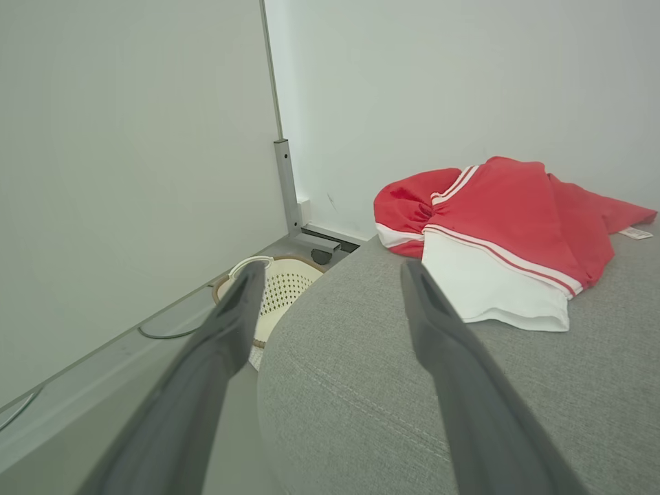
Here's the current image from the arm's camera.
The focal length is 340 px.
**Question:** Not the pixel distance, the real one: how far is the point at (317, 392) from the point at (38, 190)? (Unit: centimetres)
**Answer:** It's about 59.3 centimetres.

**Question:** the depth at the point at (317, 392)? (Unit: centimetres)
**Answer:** It's roughly 29.4 centimetres from the lens.

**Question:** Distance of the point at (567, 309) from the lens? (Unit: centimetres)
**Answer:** Somewhere near 29.2 centimetres.

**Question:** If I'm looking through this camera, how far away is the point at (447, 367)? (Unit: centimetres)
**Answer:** Its depth is about 7.5 centimetres.

